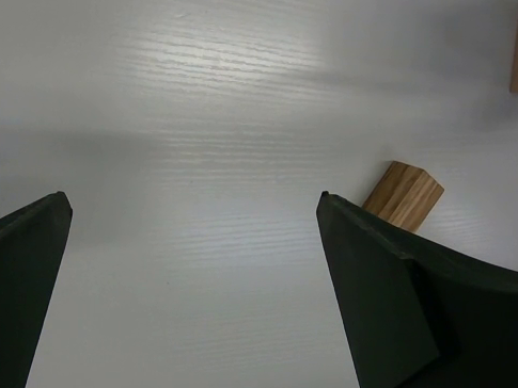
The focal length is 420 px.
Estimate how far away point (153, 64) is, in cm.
24.6
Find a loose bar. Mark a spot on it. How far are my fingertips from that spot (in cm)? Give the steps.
Where the fingertips would meet: at (191, 202), depth: about 14.9 cm
Loose bar: at (404, 195), depth: about 29.9 cm
Ahead = object depth - fingertip depth = 29.9 - 14.9 = 15.0 cm
Right of the fingertips: about 14.6 cm
Down from the fingertips: about 1.4 cm
Distance = sqrt(ahead^2 + right^2 + down^2) = sqrt(15.0^2 + 14.6^2 + 1.4^2) = 21.0 cm
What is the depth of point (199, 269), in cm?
28.5
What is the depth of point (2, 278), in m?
0.10
